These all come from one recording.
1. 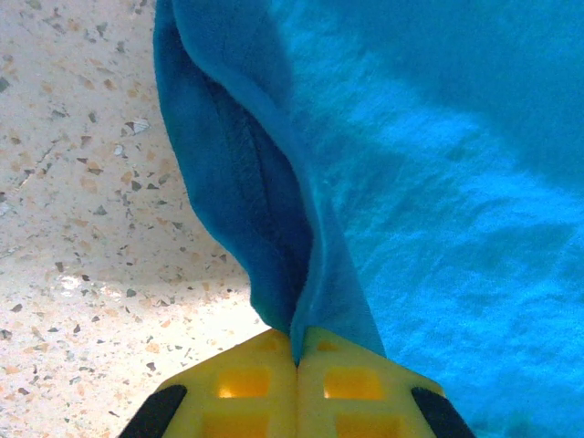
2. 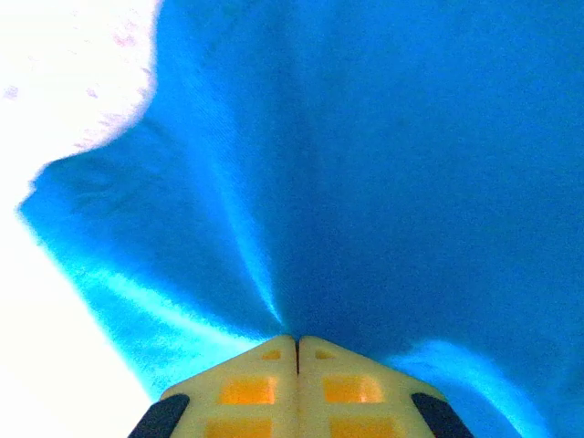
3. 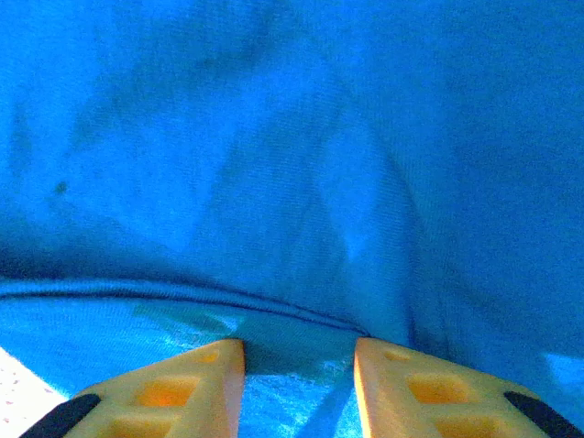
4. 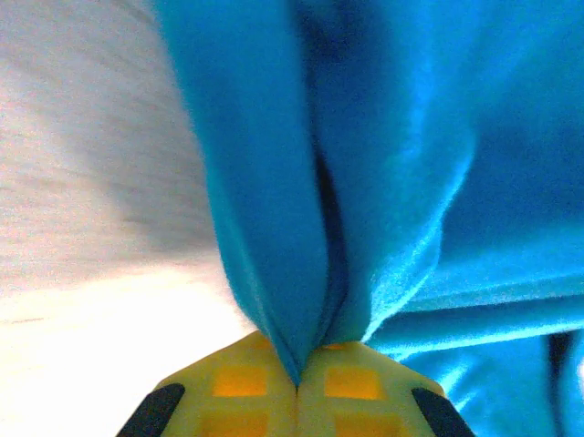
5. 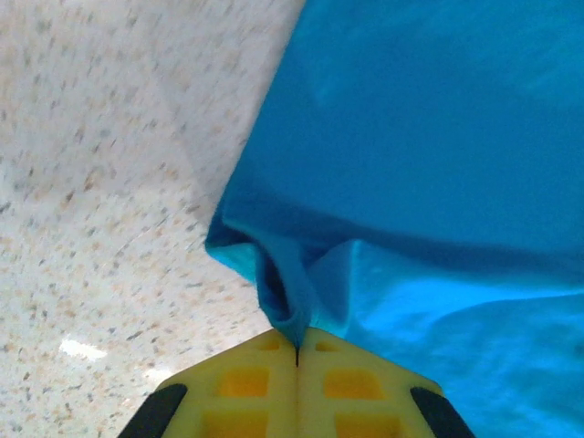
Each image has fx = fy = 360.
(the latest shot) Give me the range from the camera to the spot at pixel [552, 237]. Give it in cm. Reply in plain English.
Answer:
The spot at pixel [552, 237] sits 19.9 cm from the camera.
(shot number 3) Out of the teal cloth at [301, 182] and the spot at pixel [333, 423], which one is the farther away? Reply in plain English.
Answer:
Of the teal cloth at [301, 182] and the spot at pixel [333, 423], the one sitting further away is the spot at pixel [333, 423].
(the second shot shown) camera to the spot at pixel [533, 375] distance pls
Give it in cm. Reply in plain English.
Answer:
Looking through the camera, the spot at pixel [533, 375] is about 10.9 cm away.
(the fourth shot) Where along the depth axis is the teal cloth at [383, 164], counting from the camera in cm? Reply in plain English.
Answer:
By my estimate, the teal cloth at [383, 164] is 11.4 cm from the camera.
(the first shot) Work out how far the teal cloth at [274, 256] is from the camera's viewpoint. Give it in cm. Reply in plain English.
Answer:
Relative to the camera, the teal cloth at [274, 256] sits at a depth of 10.1 cm.
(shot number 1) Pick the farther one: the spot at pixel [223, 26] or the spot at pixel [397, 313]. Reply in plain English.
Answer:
Between the spot at pixel [223, 26] and the spot at pixel [397, 313], the object deeper in the scene is the spot at pixel [397, 313].
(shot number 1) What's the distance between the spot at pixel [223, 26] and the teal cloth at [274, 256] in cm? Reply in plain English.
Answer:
The segment joining the spot at pixel [223, 26] and the teal cloth at [274, 256] has a length of 6.2 cm.
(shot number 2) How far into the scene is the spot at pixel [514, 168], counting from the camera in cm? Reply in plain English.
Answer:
The estimated depth of the spot at pixel [514, 168] from the camera is 10.5 cm.
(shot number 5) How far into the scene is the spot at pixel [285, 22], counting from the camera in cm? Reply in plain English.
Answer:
Measured from the camera, the spot at pixel [285, 22] is 17.1 cm away.
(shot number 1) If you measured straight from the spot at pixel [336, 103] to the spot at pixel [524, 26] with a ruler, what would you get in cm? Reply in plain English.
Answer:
The real-world distance between the spot at pixel [336, 103] and the spot at pixel [524, 26] is approximately 6.3 cm.
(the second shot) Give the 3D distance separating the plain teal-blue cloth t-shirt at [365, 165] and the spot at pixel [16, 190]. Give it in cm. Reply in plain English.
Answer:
Straight-line distance, the plain teal-blue cloth t-shirt at [365, 165] to the spot at pixel [16, 190]: 11.6 cm.
